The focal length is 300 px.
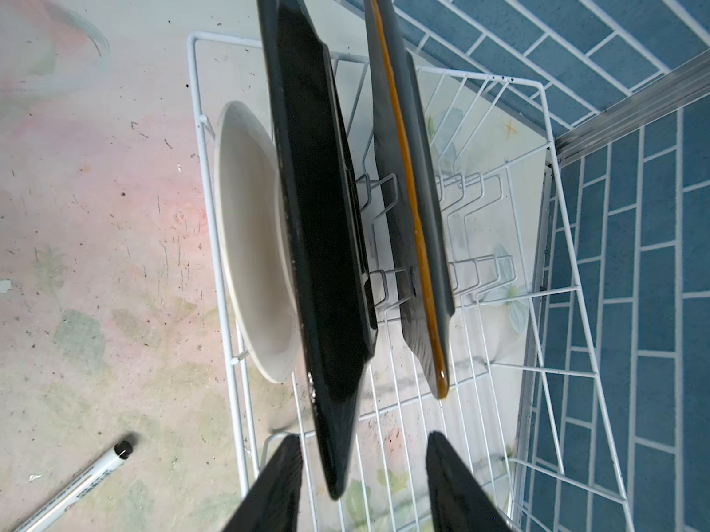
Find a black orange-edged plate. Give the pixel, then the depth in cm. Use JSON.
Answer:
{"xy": [415, 206], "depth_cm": 12.2}

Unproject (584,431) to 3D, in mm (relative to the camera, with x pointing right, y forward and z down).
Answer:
(301, 381, 203)

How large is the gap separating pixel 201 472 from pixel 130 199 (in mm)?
238

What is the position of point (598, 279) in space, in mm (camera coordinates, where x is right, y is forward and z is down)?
(352, 427, 18)

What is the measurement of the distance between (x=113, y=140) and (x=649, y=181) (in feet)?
2.070

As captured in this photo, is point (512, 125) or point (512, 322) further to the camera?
point (512, 125)

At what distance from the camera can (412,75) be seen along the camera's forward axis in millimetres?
144

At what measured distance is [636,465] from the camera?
1.055 ft

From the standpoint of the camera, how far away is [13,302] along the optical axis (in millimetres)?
238

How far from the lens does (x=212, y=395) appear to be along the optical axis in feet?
0.899

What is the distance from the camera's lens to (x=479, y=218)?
1.372 ft

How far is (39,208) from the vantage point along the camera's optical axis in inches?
9.99

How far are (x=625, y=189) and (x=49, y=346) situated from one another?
683 mm

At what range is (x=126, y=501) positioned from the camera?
240mm

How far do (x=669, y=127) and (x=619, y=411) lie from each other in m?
0.359

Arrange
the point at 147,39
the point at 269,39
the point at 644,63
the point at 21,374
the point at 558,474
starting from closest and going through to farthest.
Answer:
the point at 269,39
the point at 21,374
the point at 147,39
the point at 558,474
the point at 644,63

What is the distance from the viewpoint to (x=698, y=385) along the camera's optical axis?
299 mm

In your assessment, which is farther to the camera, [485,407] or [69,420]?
[485,407]
